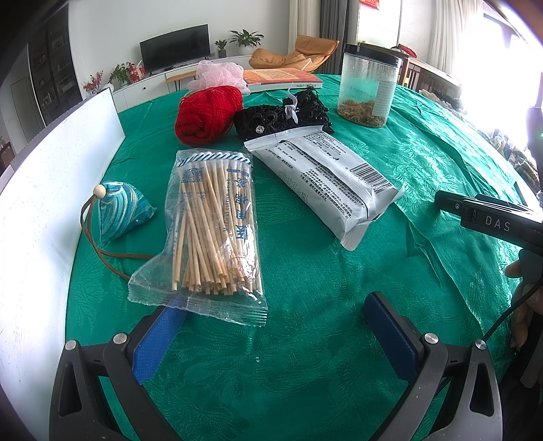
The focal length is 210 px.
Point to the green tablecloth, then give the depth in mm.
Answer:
[305, 373], 90 mm

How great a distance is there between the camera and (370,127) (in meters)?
0.26

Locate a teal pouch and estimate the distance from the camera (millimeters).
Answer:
(119,210), 120 millimeters

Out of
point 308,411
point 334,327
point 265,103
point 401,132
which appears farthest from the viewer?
point 265,103

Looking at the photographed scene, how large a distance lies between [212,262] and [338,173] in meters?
0.11

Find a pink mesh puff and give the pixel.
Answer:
(217, 75)

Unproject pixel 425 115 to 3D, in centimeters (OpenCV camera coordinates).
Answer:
(36.6, -28.7, 34.7)

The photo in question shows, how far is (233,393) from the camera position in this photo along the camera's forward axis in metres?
0.08

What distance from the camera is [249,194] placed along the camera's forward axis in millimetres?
140

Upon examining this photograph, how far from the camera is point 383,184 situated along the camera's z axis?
0.486ft

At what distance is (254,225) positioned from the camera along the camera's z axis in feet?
0.42

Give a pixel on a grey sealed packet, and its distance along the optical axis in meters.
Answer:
[326, 176], 0.150 meters

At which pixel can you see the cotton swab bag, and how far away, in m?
(212, 224), 0.122 m

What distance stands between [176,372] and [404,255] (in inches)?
6.48

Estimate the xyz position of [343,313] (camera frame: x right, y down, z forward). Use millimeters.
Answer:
(40, 46, 109)

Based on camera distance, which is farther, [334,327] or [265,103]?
[265,103]

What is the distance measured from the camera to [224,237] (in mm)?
117

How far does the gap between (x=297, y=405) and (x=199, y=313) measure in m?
0.07

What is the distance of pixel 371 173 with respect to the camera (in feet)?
0.51

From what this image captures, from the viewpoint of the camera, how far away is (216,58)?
188.3 cm

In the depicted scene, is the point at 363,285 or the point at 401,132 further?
the point at 401,132

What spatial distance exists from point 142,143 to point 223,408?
0.32 m
